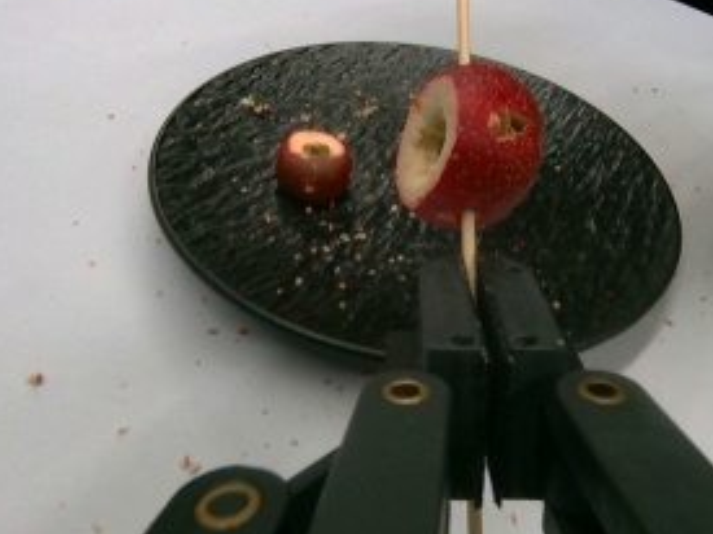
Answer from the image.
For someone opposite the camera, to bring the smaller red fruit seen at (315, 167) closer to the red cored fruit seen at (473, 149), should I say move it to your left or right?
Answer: left
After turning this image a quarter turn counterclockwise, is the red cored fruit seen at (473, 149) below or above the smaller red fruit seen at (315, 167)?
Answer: above
